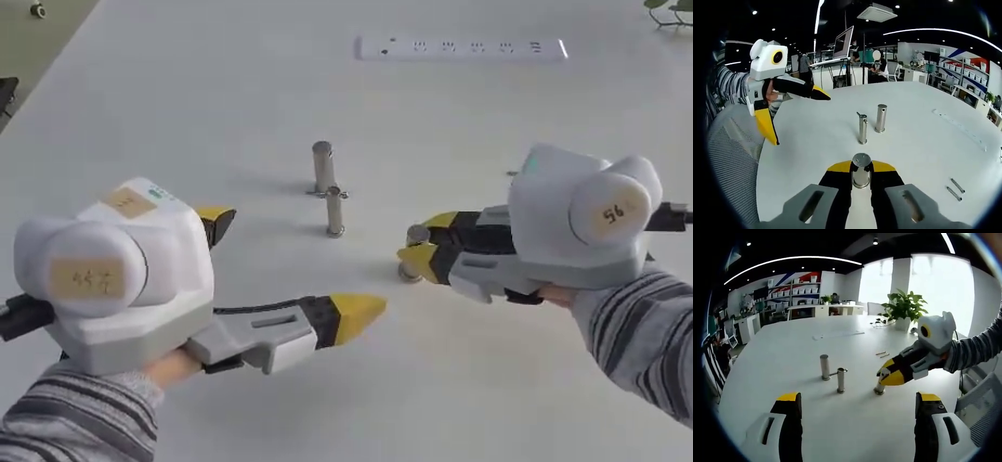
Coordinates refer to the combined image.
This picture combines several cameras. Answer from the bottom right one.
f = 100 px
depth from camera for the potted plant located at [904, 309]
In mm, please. Estimated at 696 mm.
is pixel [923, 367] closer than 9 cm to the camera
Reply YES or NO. NO
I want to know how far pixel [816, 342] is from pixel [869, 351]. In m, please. They're about 0.242 m apart.
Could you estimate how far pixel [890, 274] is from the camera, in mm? 2517 mm, roughly.
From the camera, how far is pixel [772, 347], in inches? Around 13.4 in.
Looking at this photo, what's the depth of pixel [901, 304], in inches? Looks like 27.8 in.
